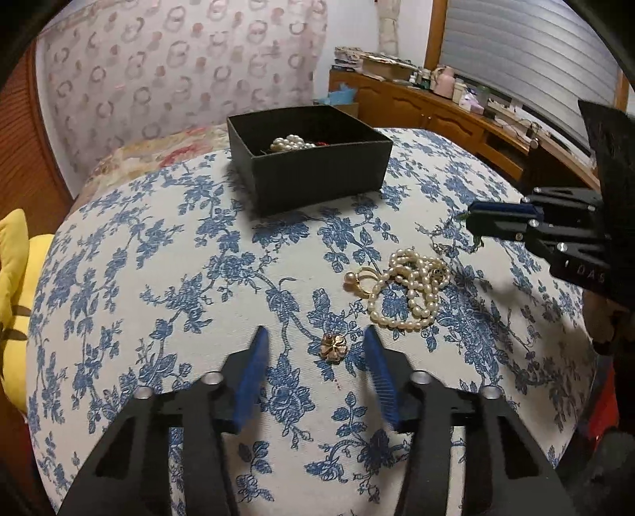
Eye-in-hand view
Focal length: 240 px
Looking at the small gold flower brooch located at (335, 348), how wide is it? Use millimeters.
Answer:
16 millimeters
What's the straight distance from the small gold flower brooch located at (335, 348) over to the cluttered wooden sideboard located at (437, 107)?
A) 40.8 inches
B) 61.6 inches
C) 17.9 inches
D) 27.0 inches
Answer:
B)
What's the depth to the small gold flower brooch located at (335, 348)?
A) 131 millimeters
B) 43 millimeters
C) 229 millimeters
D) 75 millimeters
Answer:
A)
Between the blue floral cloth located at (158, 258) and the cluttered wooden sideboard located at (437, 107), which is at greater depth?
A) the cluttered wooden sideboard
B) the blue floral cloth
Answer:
A)
